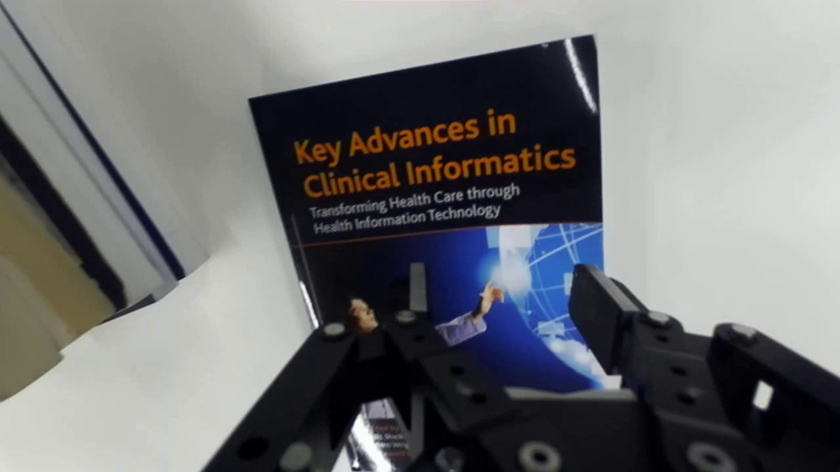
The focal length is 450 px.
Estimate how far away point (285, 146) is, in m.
0.218
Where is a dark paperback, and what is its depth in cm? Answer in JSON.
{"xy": [433, 159], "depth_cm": 20.8}
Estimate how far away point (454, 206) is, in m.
0.213
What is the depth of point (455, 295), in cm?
22.9
